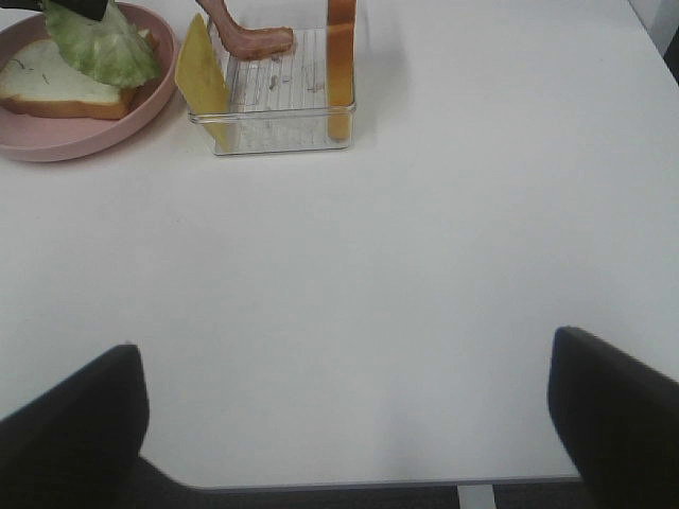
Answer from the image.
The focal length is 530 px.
(1) Depth of the spot at pixel (31,462) from the viewer, in millimetres? No need to be exact.
Solution: 78 mm
(2) Depth of the plate seen at (160,95) from the viewer, in millimetres? No need to be exact.
Solution: 465 mm
(3) Depth of the spot at pixel (39,354) from the viewer, in millimetres? No need to be exact.
Solution: 359 mm
(4) Depth of the spot at pixel (370,273) from the viewer, in millimetres? No need to be exact.
Solution: 377 mm
(5) Depth of the spot at pixel (357,190) from the viewer, in millimetres? No need to be exact.
Solution: 421 mm
